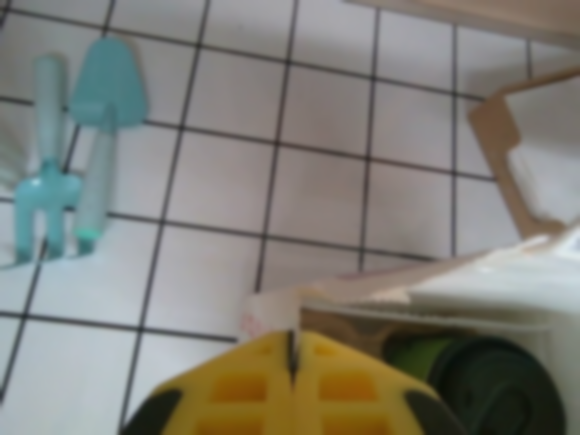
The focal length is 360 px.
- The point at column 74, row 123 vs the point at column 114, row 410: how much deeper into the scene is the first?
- 49 millimetres
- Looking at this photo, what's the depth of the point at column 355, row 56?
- 414 millimetres
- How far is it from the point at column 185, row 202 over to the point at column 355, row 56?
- 256 millimetres
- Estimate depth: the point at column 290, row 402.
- 61 millimetres
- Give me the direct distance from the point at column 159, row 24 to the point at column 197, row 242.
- 246 millimetres
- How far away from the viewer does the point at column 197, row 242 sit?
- 345 millimetres
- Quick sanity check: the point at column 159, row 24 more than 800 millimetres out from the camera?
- No
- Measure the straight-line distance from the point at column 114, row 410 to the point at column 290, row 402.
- 315 millimetres
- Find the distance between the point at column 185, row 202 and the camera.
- 352 millimetres
